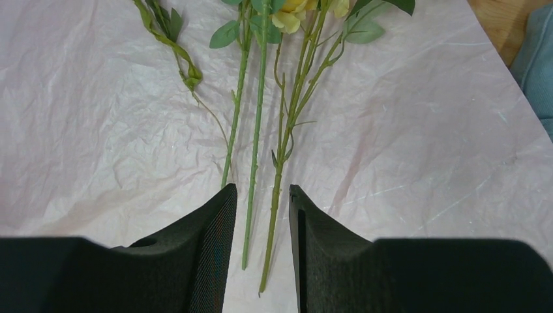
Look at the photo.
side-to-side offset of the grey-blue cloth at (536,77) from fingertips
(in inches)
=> right: 9.0 inches
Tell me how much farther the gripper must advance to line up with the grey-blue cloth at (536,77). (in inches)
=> 4.8 inches
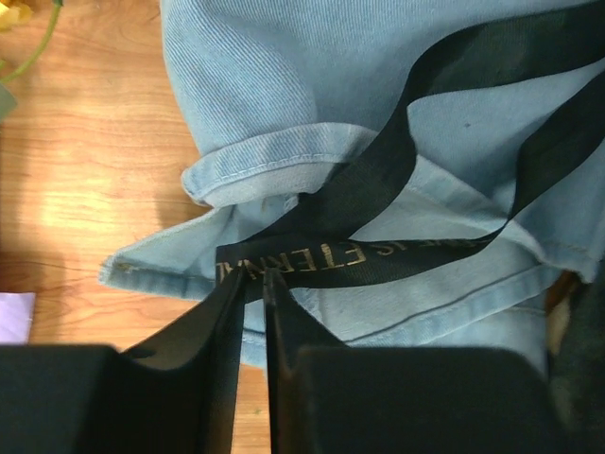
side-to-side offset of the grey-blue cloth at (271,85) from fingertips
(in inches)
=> right: 0.2 inches
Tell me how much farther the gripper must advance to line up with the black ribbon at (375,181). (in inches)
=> 0.7 inches
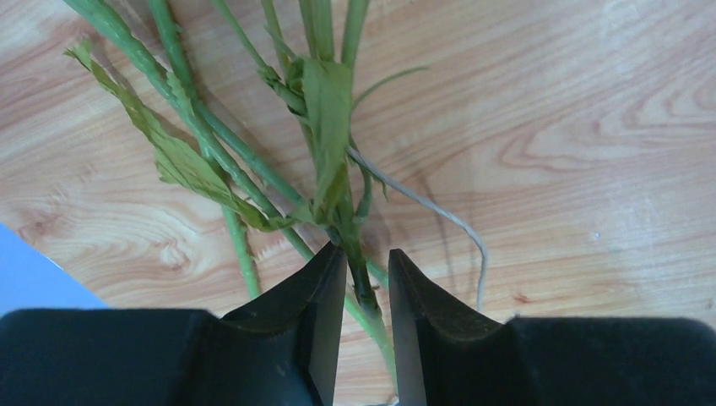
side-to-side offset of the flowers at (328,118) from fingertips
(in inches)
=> left: 0.4 inches
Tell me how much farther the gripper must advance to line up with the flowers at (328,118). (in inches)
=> 0.3 inches
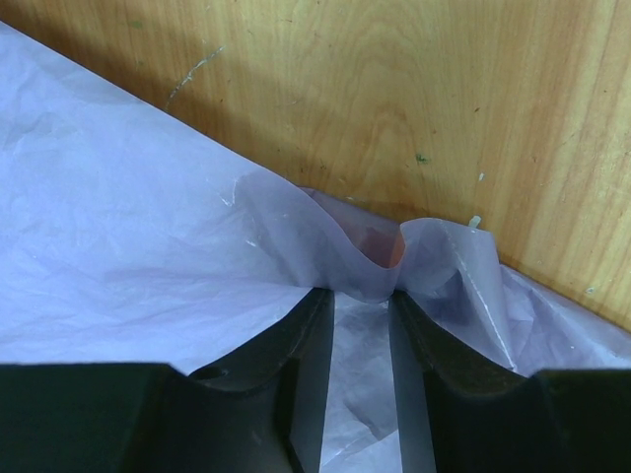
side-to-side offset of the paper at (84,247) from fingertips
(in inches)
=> left: 4.0 inches
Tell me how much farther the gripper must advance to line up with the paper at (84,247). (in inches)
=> 0.6 inches
